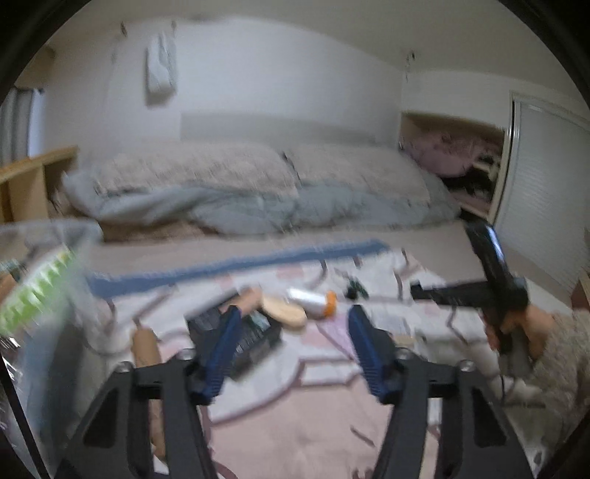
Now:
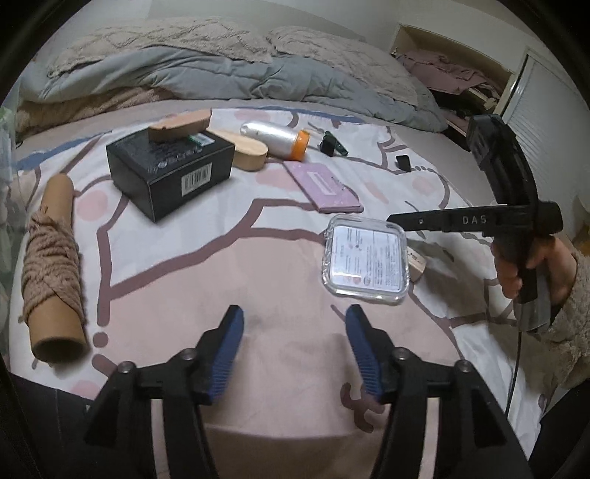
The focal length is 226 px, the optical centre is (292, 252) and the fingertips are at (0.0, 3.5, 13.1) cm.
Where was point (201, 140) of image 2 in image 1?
[260, 322]
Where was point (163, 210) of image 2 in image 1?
[238, 367]
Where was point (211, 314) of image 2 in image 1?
[279, 437]
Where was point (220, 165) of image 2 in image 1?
[273, 335]
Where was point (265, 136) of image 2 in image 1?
[303, 301]
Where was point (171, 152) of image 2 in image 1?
[241, 336]
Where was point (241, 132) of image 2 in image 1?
[285, 302]
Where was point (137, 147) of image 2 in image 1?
[214, 327]
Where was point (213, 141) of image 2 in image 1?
[269, 324]
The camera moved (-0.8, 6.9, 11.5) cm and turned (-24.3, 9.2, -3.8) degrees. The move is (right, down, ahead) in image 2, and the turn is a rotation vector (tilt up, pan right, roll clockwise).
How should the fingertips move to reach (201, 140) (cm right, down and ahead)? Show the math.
Match in image 1: (260, 322)
Lens distortion: too large to triangulate
Depth by eye ≈ 18.6 cm
Right of the camera ≈ -8.8 cm
Down from the camera ≈ -10.8 cm
Offset = (right, down, depth) - fingertips = (-8.8, -10.8, 18.6) - (0.0, 3.5, 13.1) = (-8.8, -14.3, 5.5) cm
Between the fingers? no
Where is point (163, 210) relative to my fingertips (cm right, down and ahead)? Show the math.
Match in image 1: (238, 367)
Lens distortion: too large to triangulate
Depth by eye ≈ 16.7 cm
Right of the camera ≈ -10.9 cm
Down from the camera ≈ -3.6 cm
Offset = (right, down, depth) - fingertips = (-10.9, -3.6, 16.7) - (0.0, 3.5, 13.1) = (-10.9, -7.1, 3.6) cm
Between the fingers? no
